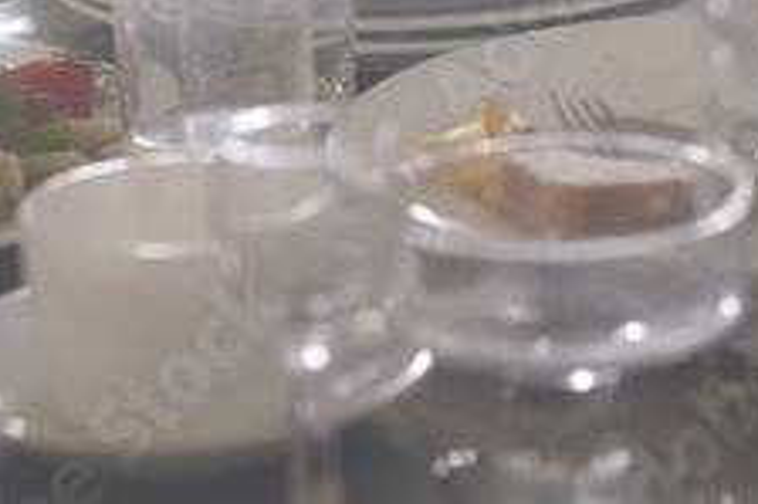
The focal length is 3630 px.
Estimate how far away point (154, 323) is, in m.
0.96
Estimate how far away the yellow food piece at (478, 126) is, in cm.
110.2
